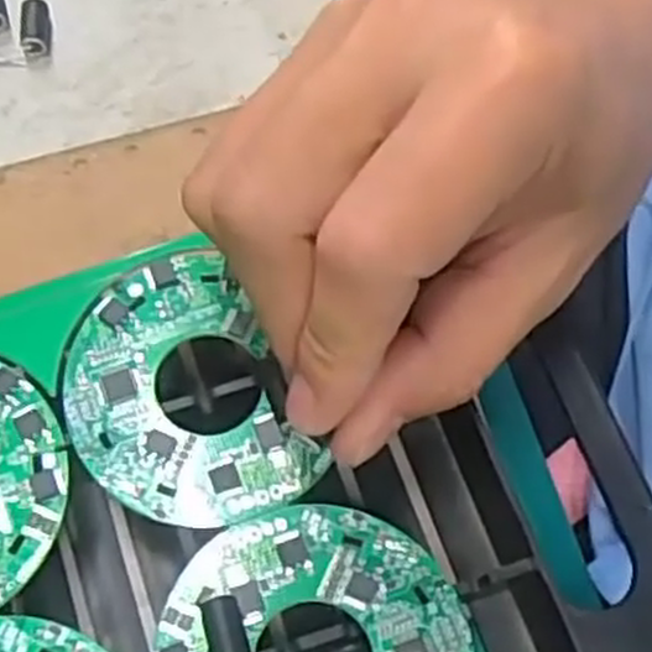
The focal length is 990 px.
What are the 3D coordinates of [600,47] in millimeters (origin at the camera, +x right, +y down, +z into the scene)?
(53, -54, 199)

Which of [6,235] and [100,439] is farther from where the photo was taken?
[6,235]

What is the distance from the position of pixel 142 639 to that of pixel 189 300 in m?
0.086

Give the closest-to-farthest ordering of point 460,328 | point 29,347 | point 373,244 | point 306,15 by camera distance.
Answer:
point 373,244 < point 460,328 < point 29,347 < point 306,15

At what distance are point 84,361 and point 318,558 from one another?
0.074m

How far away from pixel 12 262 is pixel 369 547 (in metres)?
0.139

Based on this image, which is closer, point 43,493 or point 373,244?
point 373,244

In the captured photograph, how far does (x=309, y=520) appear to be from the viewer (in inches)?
8.86

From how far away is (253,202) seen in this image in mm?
191

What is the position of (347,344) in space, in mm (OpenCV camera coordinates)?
(4, 4, 191)

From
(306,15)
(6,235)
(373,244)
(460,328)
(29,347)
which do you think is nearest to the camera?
(373,244)

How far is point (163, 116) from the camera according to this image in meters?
0.313

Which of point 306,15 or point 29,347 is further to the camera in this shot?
point 306,15

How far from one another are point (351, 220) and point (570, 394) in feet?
0.356

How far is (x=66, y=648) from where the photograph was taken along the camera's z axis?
21.1 cm

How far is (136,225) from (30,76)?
6.8 cm

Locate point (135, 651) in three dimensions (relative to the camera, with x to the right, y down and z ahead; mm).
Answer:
(-47, 81, 239)

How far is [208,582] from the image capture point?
0.717 ft

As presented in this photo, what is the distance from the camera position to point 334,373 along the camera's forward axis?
196 mm

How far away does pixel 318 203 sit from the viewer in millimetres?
193

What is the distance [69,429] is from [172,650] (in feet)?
0.189

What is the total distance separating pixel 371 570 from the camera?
220 millimetres

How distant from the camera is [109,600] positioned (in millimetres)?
246
